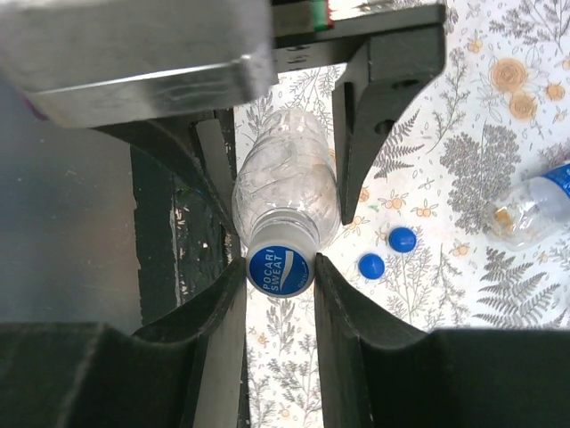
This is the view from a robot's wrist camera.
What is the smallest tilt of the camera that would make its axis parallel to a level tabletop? 82 deg
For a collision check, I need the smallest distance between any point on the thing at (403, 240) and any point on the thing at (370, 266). 2 centimeters
